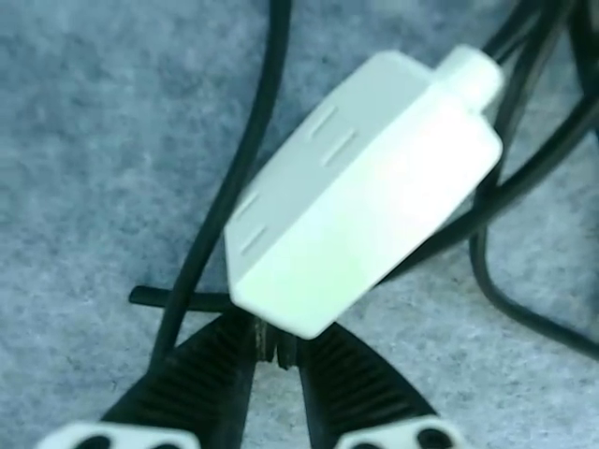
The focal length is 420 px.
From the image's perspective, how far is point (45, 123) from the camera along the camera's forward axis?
85 mm

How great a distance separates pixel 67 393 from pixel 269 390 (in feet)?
0.197

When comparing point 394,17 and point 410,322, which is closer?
point 394,17

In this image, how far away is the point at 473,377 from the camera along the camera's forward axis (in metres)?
0.121

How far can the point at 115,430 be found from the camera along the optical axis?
0.245ft

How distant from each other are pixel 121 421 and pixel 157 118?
5.8 cm

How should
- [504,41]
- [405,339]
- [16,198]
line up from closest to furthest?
[504,41] < [16,198] < [405,339]

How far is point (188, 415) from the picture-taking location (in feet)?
0.272

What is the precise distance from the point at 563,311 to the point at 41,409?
0.504ft

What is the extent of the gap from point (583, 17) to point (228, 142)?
6.8 cm

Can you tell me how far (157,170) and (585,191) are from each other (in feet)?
0.304

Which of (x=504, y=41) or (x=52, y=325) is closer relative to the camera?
(x=504, y=41)

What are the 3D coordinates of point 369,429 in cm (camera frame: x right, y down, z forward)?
(1.0, 3.8, 7.9)

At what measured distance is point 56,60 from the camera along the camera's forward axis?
0.079 m

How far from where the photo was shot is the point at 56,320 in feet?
0.367

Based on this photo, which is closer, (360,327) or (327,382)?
(327,382)

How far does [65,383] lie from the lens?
0.406 feet

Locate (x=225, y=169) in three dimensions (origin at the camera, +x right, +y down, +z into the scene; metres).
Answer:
(-0.019, -0.012, 0.090)

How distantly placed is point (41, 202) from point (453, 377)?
4.52 inches

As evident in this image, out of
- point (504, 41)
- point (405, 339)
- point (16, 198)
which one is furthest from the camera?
point (405, 339)

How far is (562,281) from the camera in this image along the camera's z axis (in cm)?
10.4

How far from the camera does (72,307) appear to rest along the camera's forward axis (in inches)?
4.31

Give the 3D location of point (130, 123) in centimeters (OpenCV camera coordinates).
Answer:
(-3.7, -2.0, 8.5)
